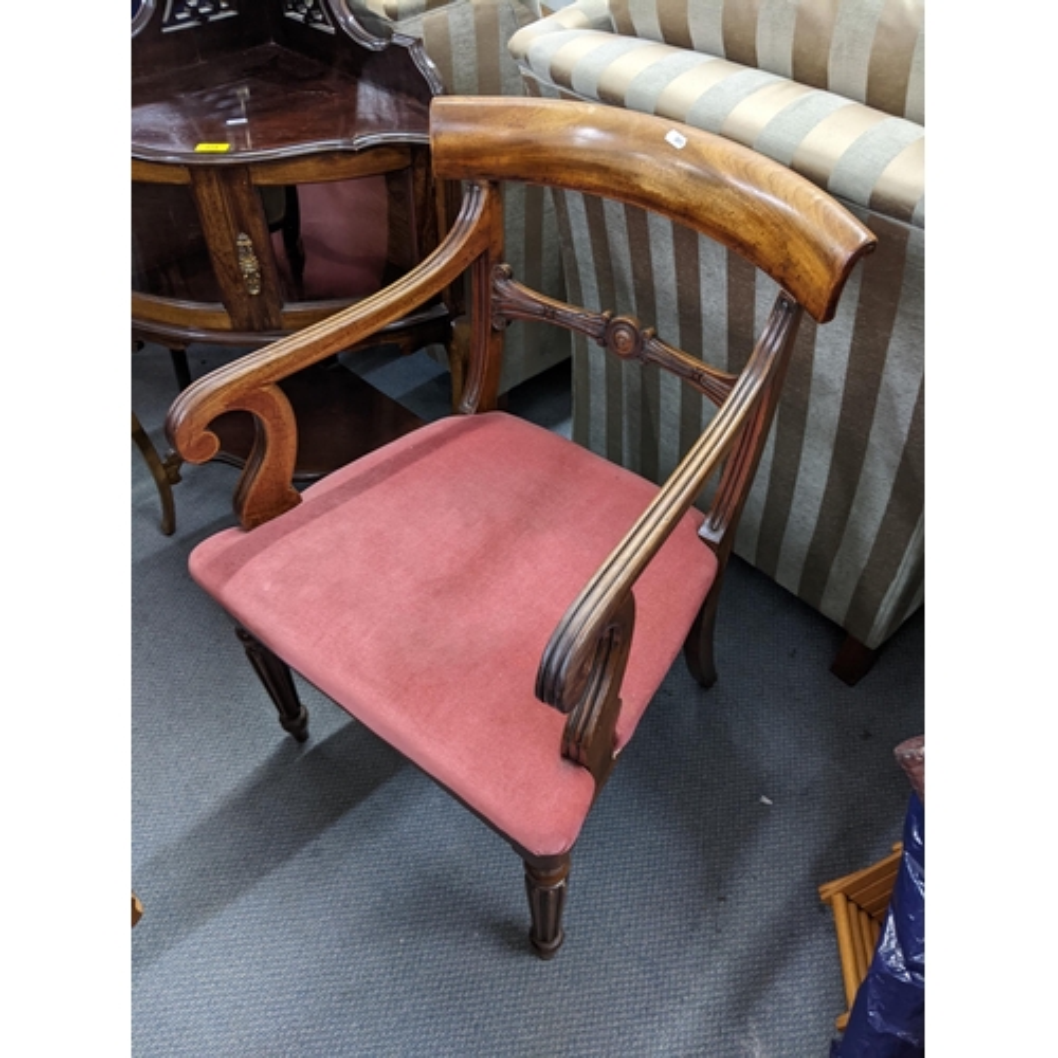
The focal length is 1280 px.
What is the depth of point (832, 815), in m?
1.633
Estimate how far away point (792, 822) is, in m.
1.629
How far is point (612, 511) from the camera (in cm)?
144.6
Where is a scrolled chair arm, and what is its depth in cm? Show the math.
Position in the image: (612, 585)
Endpoints: (566, 754), (790, 301)
Apparent size = √((790 - 566)² + (754 - 301)²) = 505 px
Real size ≈ 46.0 cm
Distance from the camera = focal length · real size / apparent size = 1280 · 46.0 / 505 = 116.6 cm
